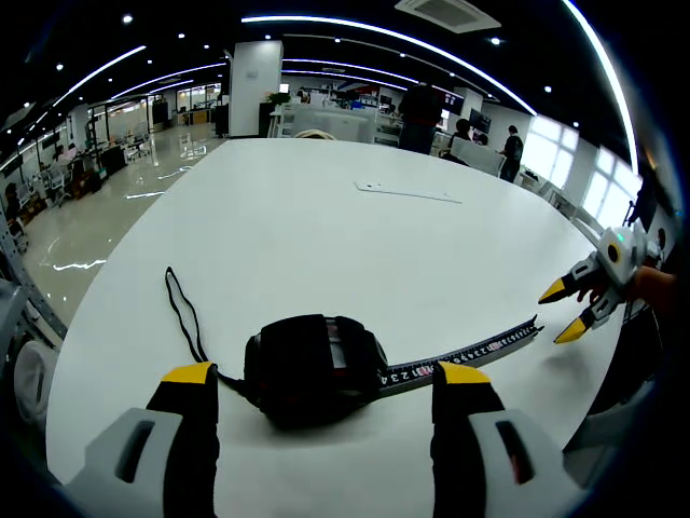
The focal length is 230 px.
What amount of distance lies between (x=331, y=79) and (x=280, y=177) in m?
6.29

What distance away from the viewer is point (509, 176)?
281.7 cm

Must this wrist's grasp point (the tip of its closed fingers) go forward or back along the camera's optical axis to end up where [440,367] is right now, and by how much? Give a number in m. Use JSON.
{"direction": "back", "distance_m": 0.024}

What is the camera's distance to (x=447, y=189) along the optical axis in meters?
0.61

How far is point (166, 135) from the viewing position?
3820 mm

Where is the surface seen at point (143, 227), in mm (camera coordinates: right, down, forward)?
(-331, -63, 289)

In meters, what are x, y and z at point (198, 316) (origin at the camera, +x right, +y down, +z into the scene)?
(-0.135, 0.052, 0.192)

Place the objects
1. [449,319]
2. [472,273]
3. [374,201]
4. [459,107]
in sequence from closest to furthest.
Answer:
[449,319] → [472,273] → [374,201] → [459,107]

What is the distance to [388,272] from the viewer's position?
0.28 metres

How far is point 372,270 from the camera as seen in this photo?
280mm

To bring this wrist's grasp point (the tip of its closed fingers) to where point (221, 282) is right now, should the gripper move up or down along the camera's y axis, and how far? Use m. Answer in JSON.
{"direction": "up", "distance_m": 0.038}

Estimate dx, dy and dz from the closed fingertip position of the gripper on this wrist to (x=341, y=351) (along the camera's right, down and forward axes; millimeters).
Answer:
(-1, -15, -8)

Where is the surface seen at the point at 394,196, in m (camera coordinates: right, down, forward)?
(0.128, -0.148, 0.481)

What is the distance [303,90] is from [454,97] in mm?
3858

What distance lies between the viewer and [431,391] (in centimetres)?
16.6

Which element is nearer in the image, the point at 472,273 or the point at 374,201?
the point at 472,273

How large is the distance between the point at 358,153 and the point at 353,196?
0.43 m

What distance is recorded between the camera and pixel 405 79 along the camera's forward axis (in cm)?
453.0

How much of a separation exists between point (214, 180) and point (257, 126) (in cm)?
510.7

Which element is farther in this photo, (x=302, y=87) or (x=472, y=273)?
(x=302, y=87)

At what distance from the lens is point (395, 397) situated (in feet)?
0.53

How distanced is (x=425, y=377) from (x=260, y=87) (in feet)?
18.91

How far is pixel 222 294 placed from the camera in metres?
0.22

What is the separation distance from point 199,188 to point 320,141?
0.63m

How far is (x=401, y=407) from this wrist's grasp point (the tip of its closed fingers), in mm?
85

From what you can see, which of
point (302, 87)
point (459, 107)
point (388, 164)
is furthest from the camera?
point (302, 87)

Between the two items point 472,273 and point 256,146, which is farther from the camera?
point 256,146
